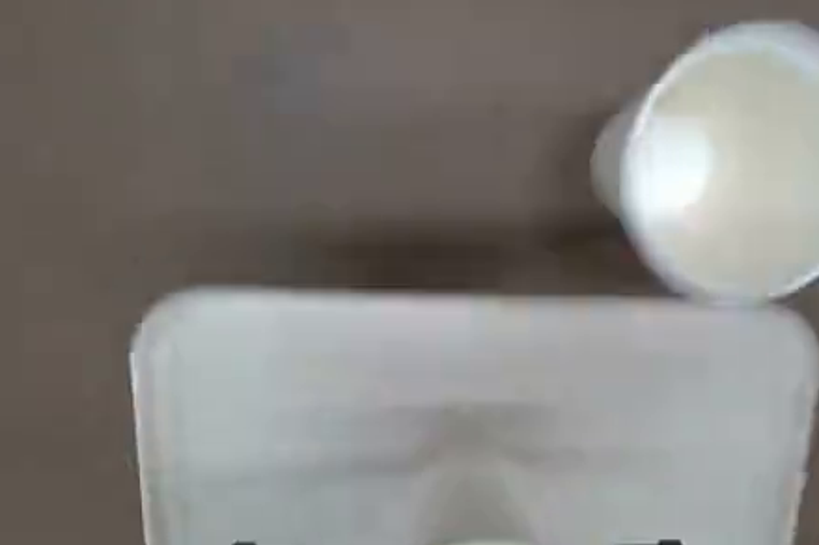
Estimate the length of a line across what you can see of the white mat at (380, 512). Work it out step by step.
Actual size ≈ 30.6 cm
Opposite edges: (142, 512), (797, 512)
Size in the image = 797 − 142 = 655 px
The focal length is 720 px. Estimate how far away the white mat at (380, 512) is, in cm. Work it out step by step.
Distance from the camera = focal length × actual size ÷ size in the image = 720 × 30.6 ÷ 655 = 33.6 cm
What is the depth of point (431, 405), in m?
0.321
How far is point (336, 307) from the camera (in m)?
0.307
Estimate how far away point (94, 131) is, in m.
0.283
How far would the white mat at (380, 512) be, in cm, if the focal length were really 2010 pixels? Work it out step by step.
Distance from the camera = focal length × actual size ÷ size in the image = 2010 × 30.6 ÷ 655 = 93.9 cm
